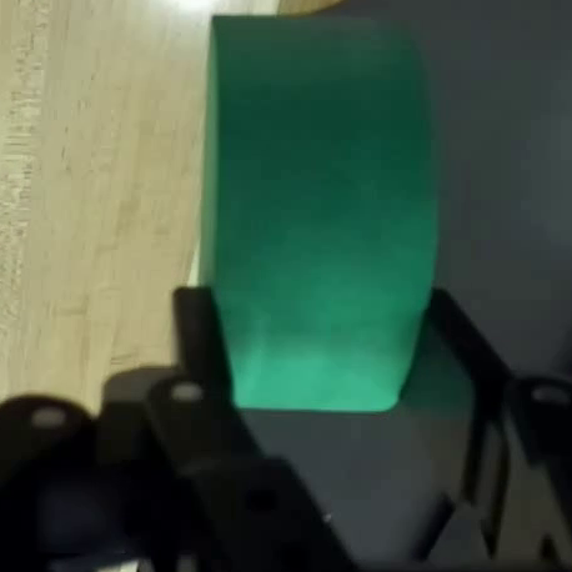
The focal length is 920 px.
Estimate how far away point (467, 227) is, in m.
2.584
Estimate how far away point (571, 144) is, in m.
2.560
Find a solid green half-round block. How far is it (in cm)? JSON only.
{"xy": [320, 220], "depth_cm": 16.2}
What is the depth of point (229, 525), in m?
0.091
